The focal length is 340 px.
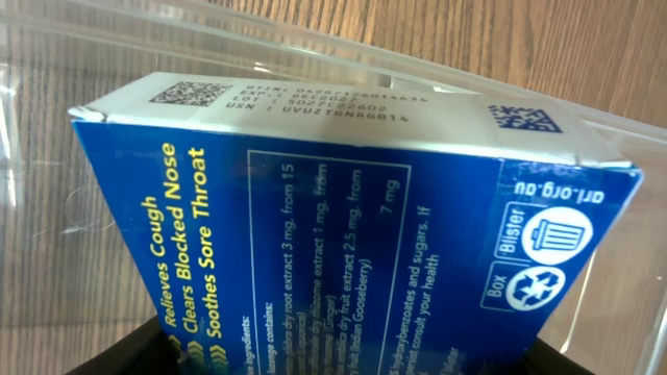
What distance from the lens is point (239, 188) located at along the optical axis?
0.05 m

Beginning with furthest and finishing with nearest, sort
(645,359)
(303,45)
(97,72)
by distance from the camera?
1. (645,359)
2. (303,45)
3. (97,72)

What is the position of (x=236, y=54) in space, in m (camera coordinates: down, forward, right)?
(-0.061, 0.158, -0.044)

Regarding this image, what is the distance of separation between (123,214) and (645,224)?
1.354 ft

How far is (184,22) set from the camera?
14.8 cm

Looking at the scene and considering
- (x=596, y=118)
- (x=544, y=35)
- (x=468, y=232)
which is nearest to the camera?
(x=468, y=232)

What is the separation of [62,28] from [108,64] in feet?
0.06

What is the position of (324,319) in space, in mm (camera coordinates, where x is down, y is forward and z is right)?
(24, 60, -1)

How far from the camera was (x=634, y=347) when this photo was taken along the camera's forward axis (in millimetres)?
344

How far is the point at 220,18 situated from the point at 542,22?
0.20 m

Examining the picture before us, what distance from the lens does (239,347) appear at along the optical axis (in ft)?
0.22

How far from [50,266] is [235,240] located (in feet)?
0.48

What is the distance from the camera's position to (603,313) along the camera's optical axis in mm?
313

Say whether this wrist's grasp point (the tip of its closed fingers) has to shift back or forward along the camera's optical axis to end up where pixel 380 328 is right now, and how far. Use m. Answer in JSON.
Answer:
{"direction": "back", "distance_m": 0.035}

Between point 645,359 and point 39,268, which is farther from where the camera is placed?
point 645,359

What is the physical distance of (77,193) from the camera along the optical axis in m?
0.15

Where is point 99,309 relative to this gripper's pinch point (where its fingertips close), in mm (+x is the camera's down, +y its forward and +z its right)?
(24, 63, -109)

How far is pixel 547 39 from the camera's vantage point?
22.4cm

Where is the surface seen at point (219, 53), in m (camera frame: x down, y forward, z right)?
(-0.061, 0.155, -0.051)

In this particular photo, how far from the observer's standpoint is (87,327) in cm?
15.8

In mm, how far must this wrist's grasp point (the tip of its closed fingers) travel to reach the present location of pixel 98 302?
127

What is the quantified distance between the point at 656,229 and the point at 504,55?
25.4 cm

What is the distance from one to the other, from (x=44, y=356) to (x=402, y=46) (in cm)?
23.4

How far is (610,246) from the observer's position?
29.6 centimetres

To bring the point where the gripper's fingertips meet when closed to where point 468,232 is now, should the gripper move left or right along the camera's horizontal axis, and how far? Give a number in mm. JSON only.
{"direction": "right", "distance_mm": 20}

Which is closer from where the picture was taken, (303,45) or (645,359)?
(303,45)

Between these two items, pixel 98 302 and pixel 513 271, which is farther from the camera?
pixel 98 302
